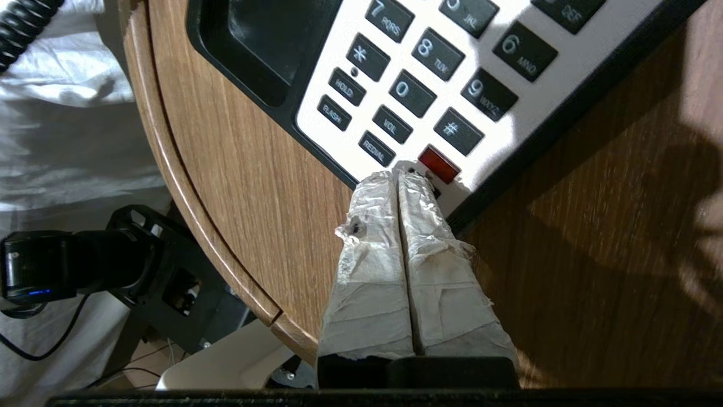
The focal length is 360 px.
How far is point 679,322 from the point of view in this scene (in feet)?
0.473

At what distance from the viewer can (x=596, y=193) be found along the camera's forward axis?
5.57 inches

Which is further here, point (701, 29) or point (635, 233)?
point (635, 233)

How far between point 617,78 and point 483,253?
0.096m

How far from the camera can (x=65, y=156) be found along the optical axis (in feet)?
1.566

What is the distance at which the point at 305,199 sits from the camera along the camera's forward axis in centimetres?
20.6

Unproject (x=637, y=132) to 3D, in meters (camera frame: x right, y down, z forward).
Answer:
(0.098, -0.026, 0.129)

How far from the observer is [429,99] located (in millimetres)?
119

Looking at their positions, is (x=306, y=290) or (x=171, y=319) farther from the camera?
(x=171, y=319)

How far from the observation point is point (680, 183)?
0.423 feet

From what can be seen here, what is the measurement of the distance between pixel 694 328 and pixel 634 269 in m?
0.031

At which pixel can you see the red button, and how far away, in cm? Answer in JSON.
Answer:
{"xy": [439, 164], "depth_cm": 12.8}

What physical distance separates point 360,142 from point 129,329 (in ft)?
4.065

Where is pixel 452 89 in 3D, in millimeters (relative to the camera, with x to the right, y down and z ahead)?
(28, -37, 115)

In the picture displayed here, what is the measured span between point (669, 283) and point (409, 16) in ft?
0.462

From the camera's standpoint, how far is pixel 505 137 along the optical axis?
11.4 centimetres

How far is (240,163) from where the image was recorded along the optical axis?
220 millimetres

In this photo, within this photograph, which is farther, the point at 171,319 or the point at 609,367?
the point at 171,319
